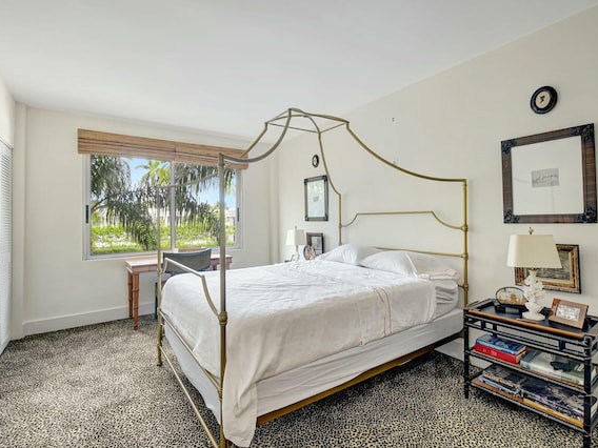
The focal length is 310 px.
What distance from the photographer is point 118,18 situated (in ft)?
6.74

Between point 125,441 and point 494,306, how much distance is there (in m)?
2.51

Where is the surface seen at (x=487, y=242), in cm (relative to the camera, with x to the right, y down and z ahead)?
(156, 15, 256)

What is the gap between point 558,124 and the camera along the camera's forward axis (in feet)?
7.13

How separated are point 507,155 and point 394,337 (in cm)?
166

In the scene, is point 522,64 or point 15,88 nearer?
point 522,64

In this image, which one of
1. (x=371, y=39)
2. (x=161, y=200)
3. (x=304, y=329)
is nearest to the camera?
(x=304, y=329)

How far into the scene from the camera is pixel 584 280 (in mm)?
2067

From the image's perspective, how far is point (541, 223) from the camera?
2.24 meters

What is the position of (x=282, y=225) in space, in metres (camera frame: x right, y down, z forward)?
(-0.27, 0.03, 5.18)

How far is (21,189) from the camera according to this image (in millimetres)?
3351

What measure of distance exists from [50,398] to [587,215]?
3883mm

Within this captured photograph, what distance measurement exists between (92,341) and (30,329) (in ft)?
2.75

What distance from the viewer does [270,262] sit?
530 centimetres

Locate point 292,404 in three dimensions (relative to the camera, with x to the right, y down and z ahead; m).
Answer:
(-0.04, 1.00, 1.71)

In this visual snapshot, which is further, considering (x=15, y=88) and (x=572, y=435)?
(x=15, y=88)

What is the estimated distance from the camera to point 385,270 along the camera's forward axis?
2.87 m

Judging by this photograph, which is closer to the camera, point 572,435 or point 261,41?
point 572,435

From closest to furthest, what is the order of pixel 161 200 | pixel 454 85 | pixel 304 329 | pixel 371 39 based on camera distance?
pixel 304 329 → pixel 371 39 → pixel 454 85 → pixel 161 200

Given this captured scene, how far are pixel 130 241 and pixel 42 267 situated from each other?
939 millimetres

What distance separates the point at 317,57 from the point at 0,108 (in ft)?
9.42

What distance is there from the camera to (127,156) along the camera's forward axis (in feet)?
13.2

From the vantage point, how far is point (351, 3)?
1960 mm
